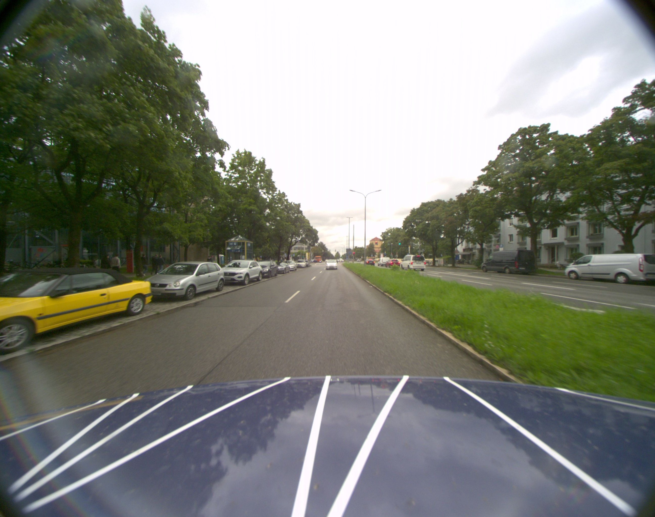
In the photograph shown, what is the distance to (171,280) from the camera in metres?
8.68

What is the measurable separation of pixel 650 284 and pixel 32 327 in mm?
27791

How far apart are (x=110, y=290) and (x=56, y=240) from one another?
76.4 feet

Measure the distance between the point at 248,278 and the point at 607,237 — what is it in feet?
125

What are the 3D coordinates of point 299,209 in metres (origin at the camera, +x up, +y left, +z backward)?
(9.53, 5.41, -42.84)

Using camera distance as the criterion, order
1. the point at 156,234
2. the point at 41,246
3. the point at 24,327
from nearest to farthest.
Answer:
the point at 24,327, the point at 156,234, the point at 41,246

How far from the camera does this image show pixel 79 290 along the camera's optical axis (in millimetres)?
5397

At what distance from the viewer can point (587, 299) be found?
29.6 ft

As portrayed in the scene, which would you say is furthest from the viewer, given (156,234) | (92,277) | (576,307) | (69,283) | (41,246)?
(41,246)

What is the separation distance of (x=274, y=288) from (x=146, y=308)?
6.93m

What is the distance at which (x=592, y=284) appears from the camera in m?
14.5

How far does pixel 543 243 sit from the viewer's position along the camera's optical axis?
33521 mm

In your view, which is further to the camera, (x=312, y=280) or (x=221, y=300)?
(x=312, y=280)

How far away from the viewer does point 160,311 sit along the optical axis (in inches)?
299

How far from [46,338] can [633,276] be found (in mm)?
26054

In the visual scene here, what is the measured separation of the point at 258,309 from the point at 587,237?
1526 inches

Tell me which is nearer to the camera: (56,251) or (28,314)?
(28,314)

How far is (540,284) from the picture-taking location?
1403 cm

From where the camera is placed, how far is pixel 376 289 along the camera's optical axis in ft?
36.3

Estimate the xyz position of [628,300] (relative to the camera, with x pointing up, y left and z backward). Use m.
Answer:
(-1.50, -11.37, -8.73)

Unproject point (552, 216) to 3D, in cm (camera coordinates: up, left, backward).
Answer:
(448, -2280, -2345)

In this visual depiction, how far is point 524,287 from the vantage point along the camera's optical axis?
1246 centimetres

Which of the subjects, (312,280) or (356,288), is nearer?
(356,288)
